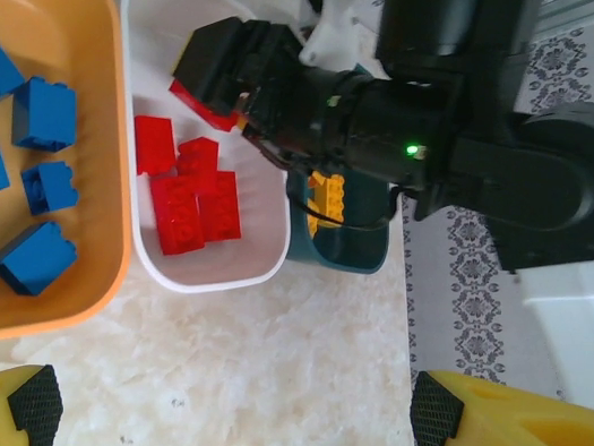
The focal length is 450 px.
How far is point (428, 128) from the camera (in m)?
0.222
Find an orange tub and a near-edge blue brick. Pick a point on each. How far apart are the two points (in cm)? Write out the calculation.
Orange tub: pixel (44, 2), depth: about 31.7 cm
Near-edge blue brick: pixel (48, 181), depth: about 29.1 cm
Offset across the image: about 13.2 cm
Depth offset = 31.7 - 29.1 = 2.6 cm
Total distance = sqrt(offset across the image^2 + depth offset^2) = sqrt(13.2^2 + 2.6^2) = 13.5 cm
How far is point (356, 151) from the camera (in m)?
0.252
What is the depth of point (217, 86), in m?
0.285
